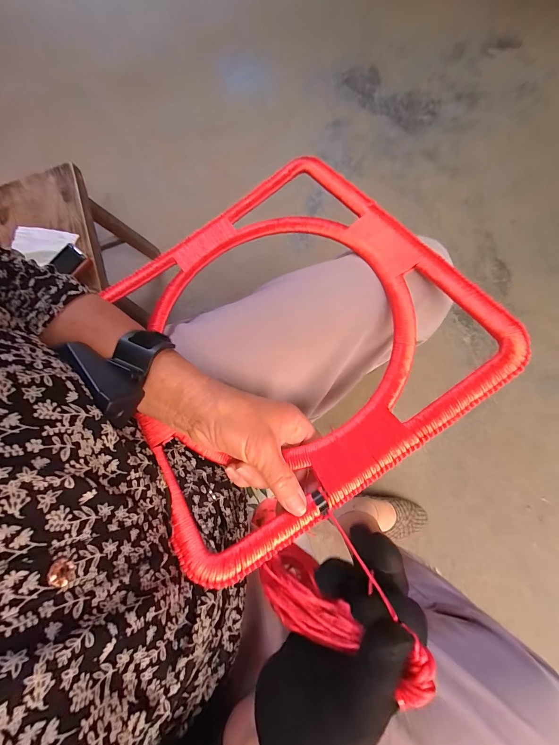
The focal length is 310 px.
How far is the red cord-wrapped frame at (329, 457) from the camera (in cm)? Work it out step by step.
Opposite edges: (180, 567), (519, 320)
Actual span: about 40.8 cm
Span in pixels = sqrt((519 - 180)^2 + (567 - 320)^2) = 419 px
Distance = focal length * actual span / span in pixels = 310 * 40.8 / 419 = 30.2 cm
